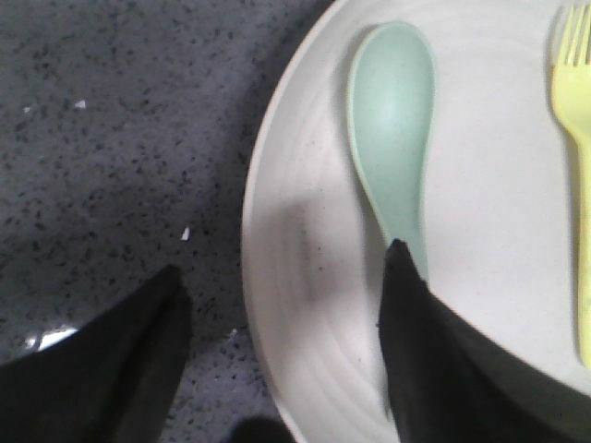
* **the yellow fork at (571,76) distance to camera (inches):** 8
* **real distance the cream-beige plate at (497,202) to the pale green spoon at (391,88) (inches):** 3
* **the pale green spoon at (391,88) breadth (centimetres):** 3
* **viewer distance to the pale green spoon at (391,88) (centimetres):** 16
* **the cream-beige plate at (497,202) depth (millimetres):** 200
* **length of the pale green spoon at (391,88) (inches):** 3
